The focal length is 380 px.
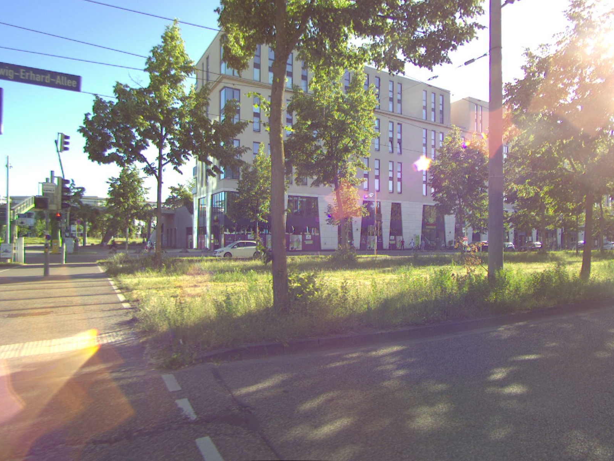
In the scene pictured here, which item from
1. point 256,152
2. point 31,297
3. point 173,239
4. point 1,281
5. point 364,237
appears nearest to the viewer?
point 31,297

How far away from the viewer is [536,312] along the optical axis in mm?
7491

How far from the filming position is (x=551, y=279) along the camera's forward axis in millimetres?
9199

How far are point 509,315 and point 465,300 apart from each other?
736 millimetres

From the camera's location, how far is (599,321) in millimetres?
6900

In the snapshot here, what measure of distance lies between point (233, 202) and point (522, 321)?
85.8 ft

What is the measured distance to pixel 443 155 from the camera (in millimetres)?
25967

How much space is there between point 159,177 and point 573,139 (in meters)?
14.1

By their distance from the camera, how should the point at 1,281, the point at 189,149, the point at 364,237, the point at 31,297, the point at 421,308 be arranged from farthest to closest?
the point at 364,237
the point at 189,149
the point at 1,281
the point at 31,297
the point at 421,308

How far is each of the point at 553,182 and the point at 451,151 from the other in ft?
48.0

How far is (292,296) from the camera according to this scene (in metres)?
6.12

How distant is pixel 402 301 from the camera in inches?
253

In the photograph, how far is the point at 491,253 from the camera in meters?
9.11

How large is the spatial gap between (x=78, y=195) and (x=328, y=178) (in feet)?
90.9

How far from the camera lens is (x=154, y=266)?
49.0ft

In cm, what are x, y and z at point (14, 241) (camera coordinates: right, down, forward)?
(-1892, 71, 2356)

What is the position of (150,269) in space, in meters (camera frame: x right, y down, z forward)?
(-5.86, 1.40, 13.82)

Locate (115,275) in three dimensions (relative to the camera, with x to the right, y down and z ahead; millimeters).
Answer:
(-6312, 1427, 12127)

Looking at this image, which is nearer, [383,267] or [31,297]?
[31,297]

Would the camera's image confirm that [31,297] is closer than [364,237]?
Yes

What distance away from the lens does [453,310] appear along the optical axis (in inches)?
257

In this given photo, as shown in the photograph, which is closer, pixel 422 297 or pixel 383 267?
pixel 422 297

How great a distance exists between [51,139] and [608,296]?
21.5m
